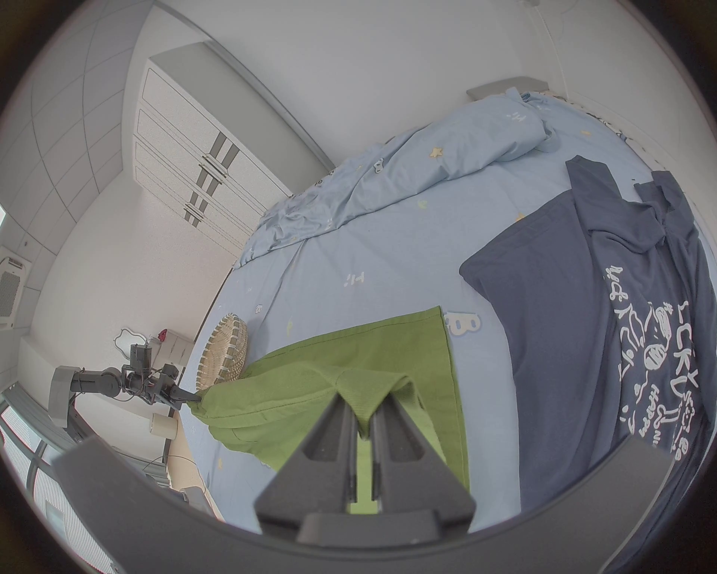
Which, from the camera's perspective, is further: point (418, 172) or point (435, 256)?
point (418, 172)

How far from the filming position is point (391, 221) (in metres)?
0.438

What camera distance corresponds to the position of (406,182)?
0.440 metres

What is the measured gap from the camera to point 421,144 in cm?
42.9

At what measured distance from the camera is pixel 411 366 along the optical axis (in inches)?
9.10

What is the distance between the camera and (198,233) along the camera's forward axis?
1.919 m

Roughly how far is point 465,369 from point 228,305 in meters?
1.040

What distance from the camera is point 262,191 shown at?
1239mm

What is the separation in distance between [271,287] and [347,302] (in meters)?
0.389

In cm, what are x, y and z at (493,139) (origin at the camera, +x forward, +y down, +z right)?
(30.2, -32.2, 29.6)

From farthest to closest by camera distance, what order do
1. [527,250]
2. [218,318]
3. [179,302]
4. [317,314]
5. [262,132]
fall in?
[179,302] > [262,132] > [218,318] > [317,314] > [527,250]

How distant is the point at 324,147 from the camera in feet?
4.411

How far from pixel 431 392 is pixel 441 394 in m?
0.012

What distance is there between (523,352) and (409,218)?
0.339 m

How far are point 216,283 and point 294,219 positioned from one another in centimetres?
243.0

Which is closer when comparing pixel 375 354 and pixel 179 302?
pixel 375 354

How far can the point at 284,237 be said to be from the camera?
2.569 feet

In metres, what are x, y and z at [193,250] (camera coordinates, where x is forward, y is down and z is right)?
(2.032, -0.479, -2.143)

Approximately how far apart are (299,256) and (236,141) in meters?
1.001

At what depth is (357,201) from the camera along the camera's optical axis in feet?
1.719

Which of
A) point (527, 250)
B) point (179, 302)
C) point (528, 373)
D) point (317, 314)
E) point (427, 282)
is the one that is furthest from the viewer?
point (179, 302)

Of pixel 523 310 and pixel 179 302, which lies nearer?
pixel 523 310

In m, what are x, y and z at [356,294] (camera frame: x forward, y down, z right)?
(0.376, 0.013, -0.002)
